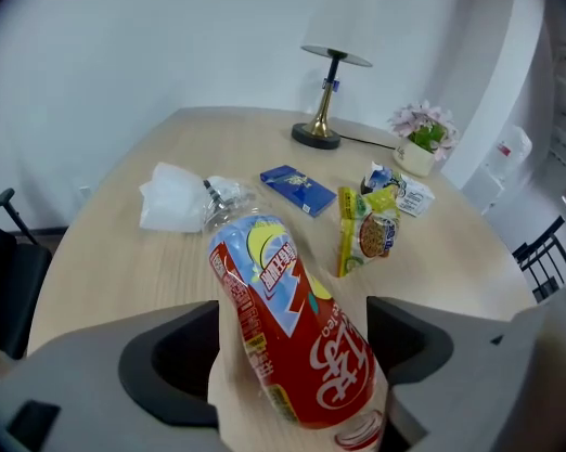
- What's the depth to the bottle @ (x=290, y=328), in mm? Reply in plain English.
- From where the picture was taken, the bottle @ (x=290, y=328) is about 69 mm away.
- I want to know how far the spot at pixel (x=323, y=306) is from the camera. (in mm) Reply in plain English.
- The distance from the camera to the spot at pixel (x=323, y=306) is 95 mm.
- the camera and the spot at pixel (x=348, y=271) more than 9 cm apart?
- yes
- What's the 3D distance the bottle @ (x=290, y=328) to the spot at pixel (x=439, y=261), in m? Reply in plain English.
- The direct distance between the bottle @ (x=290, y=328) and the spot at pixel (x=439, y=261) works out to 0.255 m.
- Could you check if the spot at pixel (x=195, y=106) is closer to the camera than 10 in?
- no
